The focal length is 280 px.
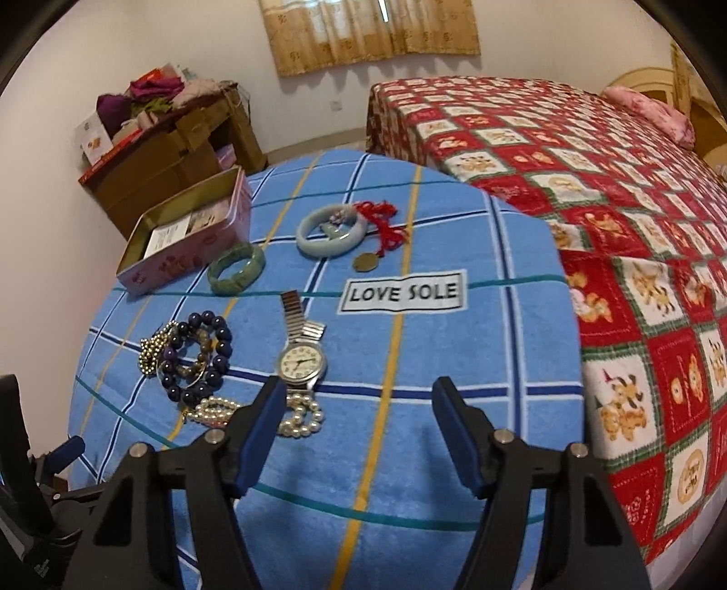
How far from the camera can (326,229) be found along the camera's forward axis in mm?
277

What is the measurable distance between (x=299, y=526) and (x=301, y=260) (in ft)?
0.74

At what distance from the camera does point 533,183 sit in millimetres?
271

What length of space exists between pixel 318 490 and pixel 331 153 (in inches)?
17.22

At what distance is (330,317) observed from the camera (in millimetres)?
214

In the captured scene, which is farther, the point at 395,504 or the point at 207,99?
the point at 207,99

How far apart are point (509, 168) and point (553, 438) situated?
34.3 centimetres

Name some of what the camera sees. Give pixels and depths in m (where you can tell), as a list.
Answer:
- pearl strand [300, 415]
- watch [302, 361]: 0.185 m

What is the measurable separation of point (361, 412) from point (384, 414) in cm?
1.4

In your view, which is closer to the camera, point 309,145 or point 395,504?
point 395,504

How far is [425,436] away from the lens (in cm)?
14.1

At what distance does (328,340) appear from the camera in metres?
0.20

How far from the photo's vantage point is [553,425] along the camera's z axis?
0.386 feet

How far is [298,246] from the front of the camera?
280 mm

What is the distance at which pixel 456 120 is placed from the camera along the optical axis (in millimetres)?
450

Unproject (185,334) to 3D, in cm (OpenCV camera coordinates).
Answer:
(-15.8, 2.3, 22.5)

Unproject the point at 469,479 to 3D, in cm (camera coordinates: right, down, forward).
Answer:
(3.2, 4.7, 6.2)

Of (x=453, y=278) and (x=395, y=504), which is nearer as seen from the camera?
(x=395, y=504)
